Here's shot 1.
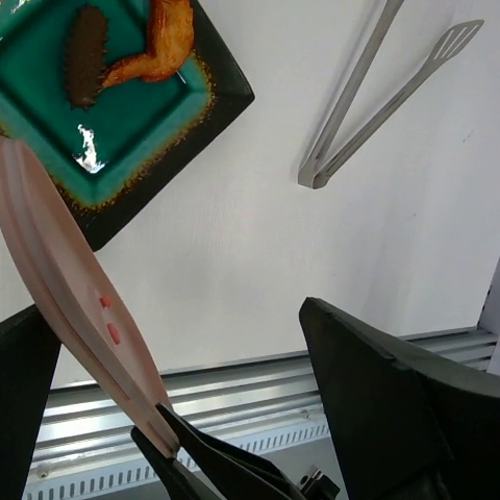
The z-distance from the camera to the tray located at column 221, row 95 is 363 mm.
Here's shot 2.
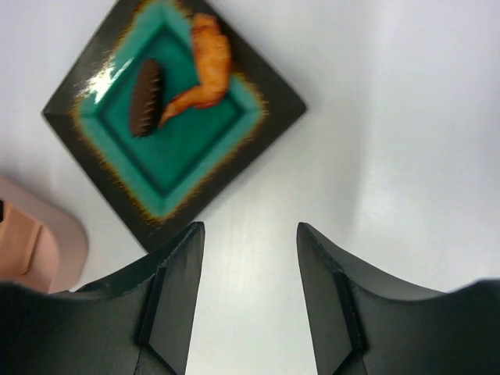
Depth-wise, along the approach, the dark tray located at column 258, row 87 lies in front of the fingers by 154 mm.
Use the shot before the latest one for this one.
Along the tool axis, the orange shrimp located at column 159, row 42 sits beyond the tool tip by 254 mm.
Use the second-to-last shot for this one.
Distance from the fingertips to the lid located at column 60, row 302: 44 mm.
